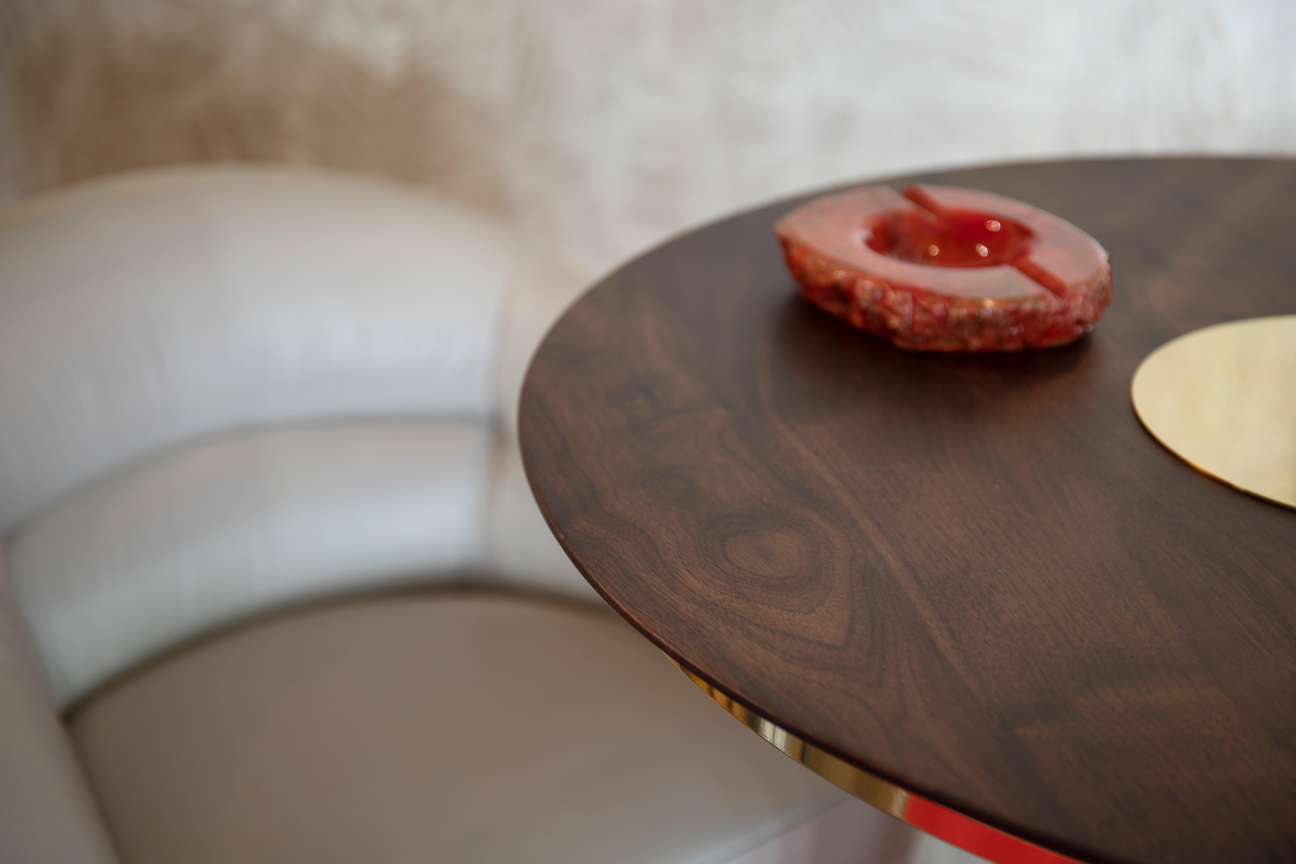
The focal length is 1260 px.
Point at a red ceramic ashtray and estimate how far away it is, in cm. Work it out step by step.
Pixel: (946, 268)
Edges: (780, 240), (1110, 292)
Size in the image = sqrt((1110 - 780)^2 + (292 - 240)^2) = 334 px
Real size ≈ 15.0 cm
Depth = focal length * real size / size in the image = 1260 * 15.0 / 334 = 56.6 cm
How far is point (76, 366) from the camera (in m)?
0.637
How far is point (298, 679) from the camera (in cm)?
64.0
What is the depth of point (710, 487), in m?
0.471
